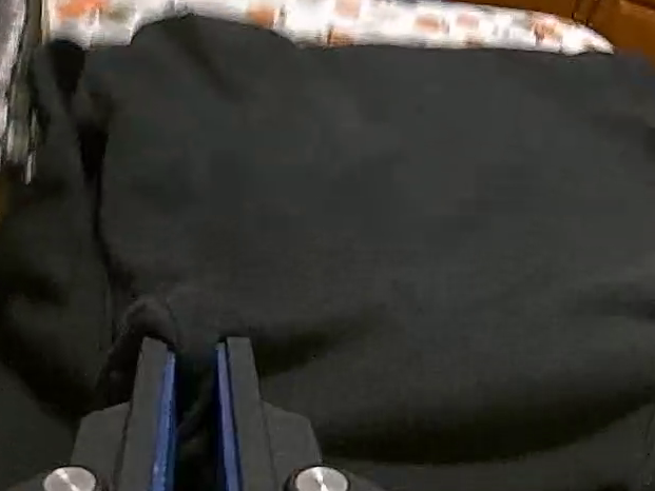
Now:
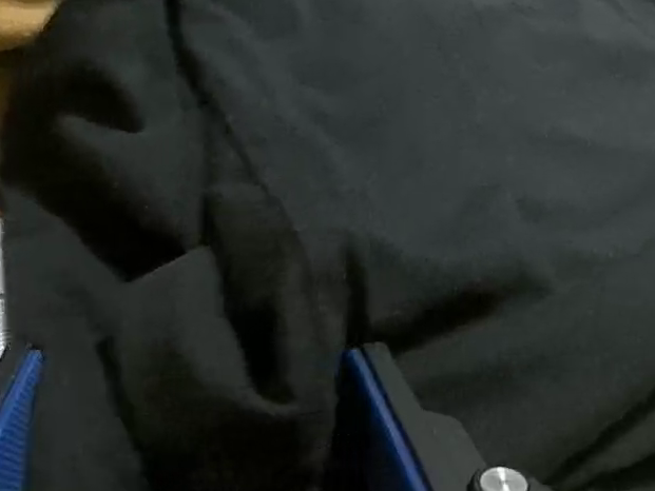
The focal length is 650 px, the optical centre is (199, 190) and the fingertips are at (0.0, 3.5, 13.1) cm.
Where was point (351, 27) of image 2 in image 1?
[250, 192]
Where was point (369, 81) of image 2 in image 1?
[263, 242]
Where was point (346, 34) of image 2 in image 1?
[245, 199]
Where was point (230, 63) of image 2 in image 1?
[140, 244]
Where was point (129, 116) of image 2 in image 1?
[59, 300]
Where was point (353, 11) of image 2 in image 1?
[253, 175]
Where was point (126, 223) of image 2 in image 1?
[60, 380]
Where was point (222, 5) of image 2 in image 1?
[136, 190]
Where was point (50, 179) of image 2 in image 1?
[4, 348]
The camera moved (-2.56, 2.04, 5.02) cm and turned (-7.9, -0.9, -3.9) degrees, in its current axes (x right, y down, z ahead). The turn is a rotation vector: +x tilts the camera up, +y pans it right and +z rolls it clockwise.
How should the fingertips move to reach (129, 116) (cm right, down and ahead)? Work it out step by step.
In image 1: (59, 300)
Lens distortion: small
Without the rotation = (59, 300) rotated by (7.9, 0.9, 3.9) degrees = (67, 200)
Disparity in y = 200 − 116 = 84 px
Pixels from centre = 200 − 190 = 10 px
Depth = (focal length × move down − pixels from centre × move ahead) ÷ disparity = (650 × 2.04 − 10 × 5.02) ÷ 84 = (1326 − 50.2) ÷ 84 = 1275.8 ÷ 84 = 15.2 cm
Right of the camera = (x − centre x) × depth ÷ focal length = (129 − 199) × 15.2 ÷ 650 = -1.6 cm
Down from the camera = (y − centre y) × depth ÷ focal length = (116 − 190) × 15.2 ÷ 650 = -1.7 cm
From the fingertips = (right, down, depth) − fingertips = (-1.6, -1.7, 15.2) − (0.0, 3.5, 13.1) = (-1.6, -5.2, 2.1) cm
Between the fingers? no
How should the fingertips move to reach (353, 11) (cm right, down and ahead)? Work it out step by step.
In image 1: (253, 175)
Lens distortion: too large to triangulate
Estimated depth ≈ 20.6 cm
Right of the camera ≈ 5.1 cm
Down from the camera ≈ -6.0 cm
From the fingertips = (right, down, depth) − fingertips = (5.1, -6.0, 20.6) − (0.0, 3.5, 13.1) = (5.1, -9.5, 7.5) cm
Between the fingers? no
